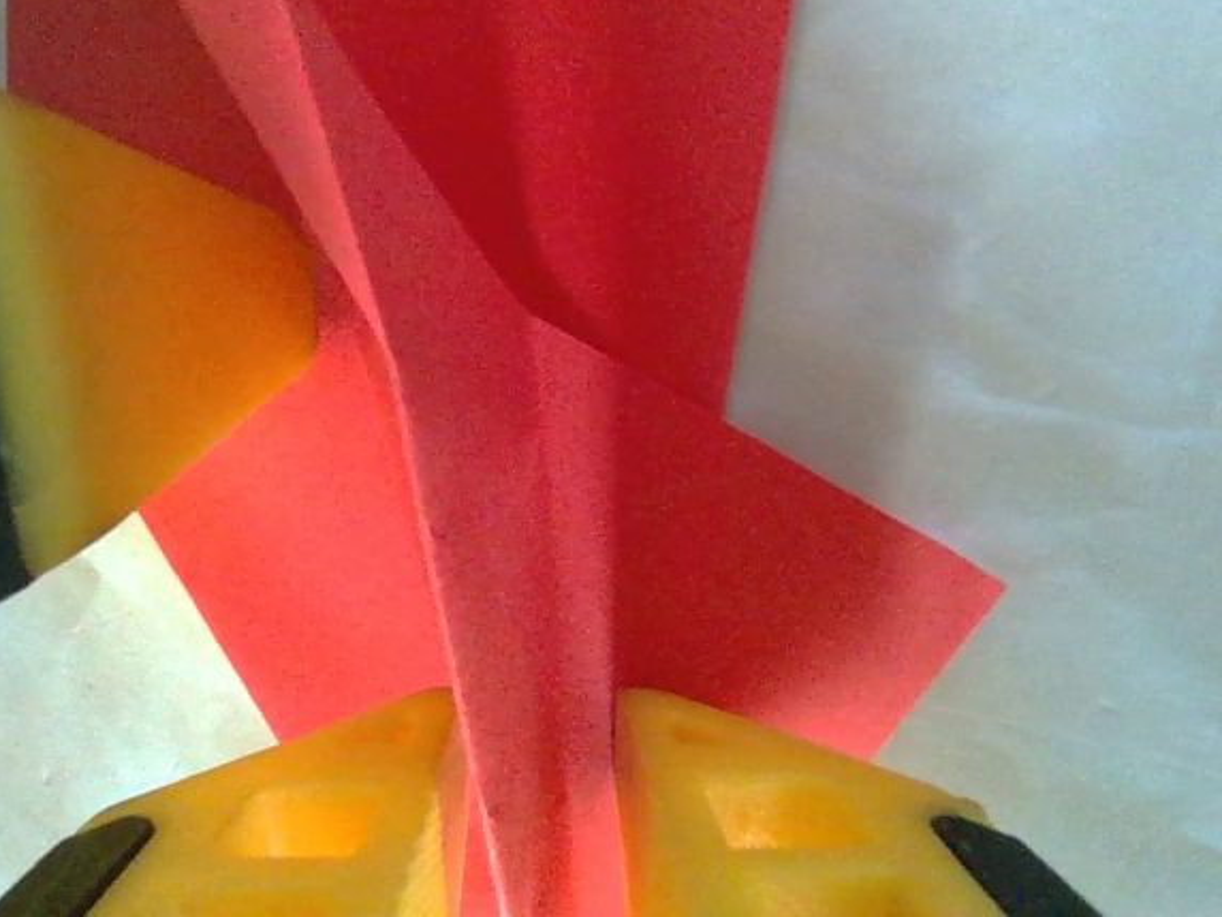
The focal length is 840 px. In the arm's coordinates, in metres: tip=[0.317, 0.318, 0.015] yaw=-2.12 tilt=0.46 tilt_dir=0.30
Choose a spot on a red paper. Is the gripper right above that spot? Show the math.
Red paper: pixel (597, 537)
Spot straight below the gripper: (547, 726)
Error right in the image ≈ 0.005 m
Error up in the image ≈ 0.022 m
Image right, in the arm's axes = (cos(yaw), sin(yaw)) = (cos(-2.12), sin(-2.12)) = (-0.522, -0.853)
Image up, in the arm's axes = (-sin(yaw), cos(yaw)) = (0.853, -0.522)
Move = error right · image right + error up · image up = 0.005 · (-0.522, -0.853) + 0.022 · (0.853, -0.522) = (0.016, -0.016) m
Target = tip + move = (0.317, 0.318) + (0.016, -0.016) = (0.333, 0.302) m
Length of the move = √(0.016² + (-0.016)²) = 0.023 m
Lined up (within 0.02 m)? 0.023 ≥ 0.02, so no
